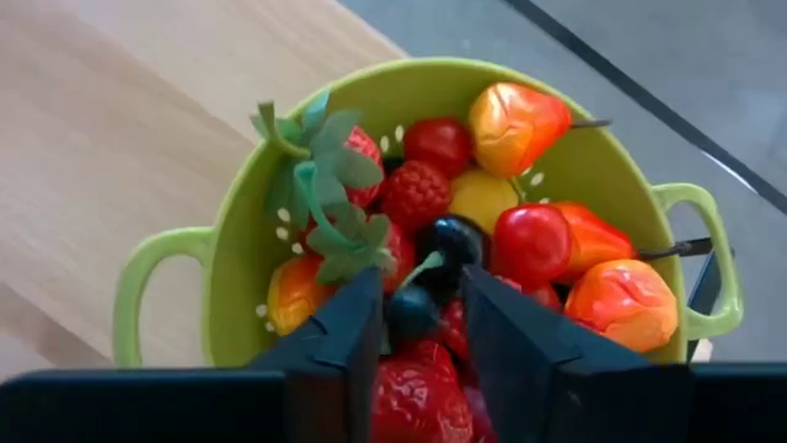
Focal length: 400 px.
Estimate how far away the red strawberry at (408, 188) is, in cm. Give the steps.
Real size ≈ 2.0 cm
Endpoints: (393, 173), (435, 216)
Size in the image = √((435 - 393)² + (216 - 173)²) = 60 px
Depth = focal length × real size / size in the image = 400 × 2.0 / 60 = 13.3 cm
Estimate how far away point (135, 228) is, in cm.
17.1
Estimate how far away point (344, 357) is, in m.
0.062
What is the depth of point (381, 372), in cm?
10.2
